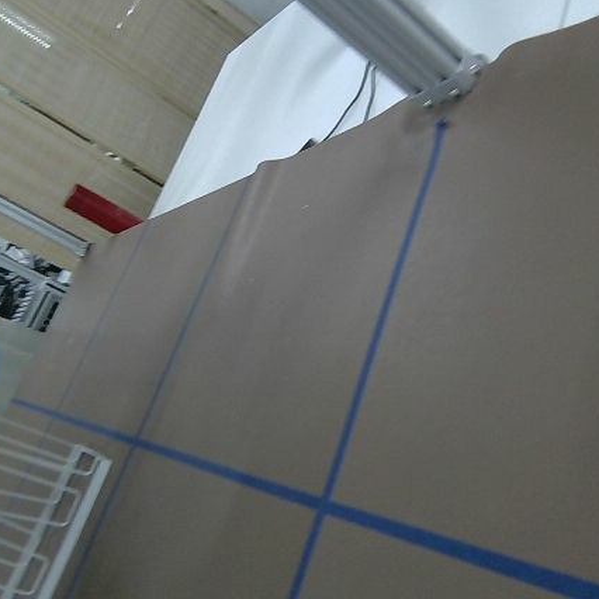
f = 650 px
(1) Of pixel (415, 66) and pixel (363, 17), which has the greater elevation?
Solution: Pixel (363, 17) is higher.
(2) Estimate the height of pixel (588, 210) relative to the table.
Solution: Its height is 0.0 centimetres.
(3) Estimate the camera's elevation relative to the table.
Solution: The camera is at 32.9 centimetres.
